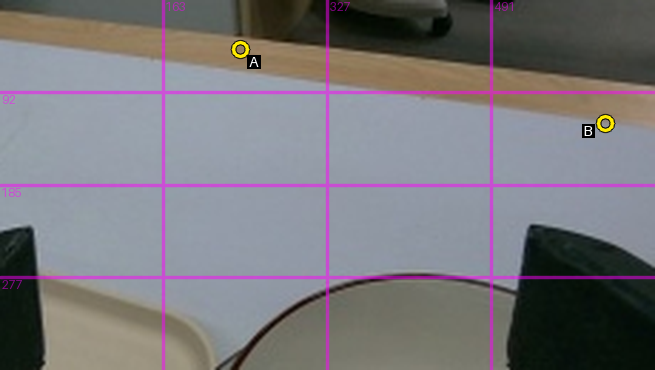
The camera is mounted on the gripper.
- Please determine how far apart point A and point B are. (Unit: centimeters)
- 26.5 cm.
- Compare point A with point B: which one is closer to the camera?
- Point B.
